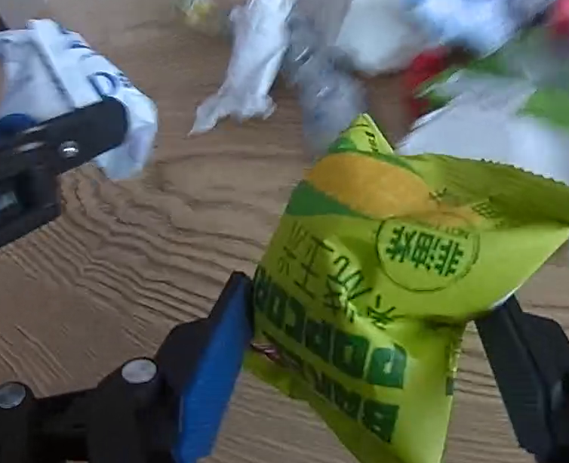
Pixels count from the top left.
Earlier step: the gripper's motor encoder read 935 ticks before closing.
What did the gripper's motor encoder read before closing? 935 ticks
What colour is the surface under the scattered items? The surface is brown with a wood-grain pattern.
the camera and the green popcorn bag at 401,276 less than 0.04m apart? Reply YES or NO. NO
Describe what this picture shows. A dark gripper holds a yellow-green popcorn snack bag above a wood-grain surface, with crumpled wrappers and other blurry items scattered behind it.
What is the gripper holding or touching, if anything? The gripper is holding a yellow-green bag labelled as popcorn.
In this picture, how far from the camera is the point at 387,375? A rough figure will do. 0.09m
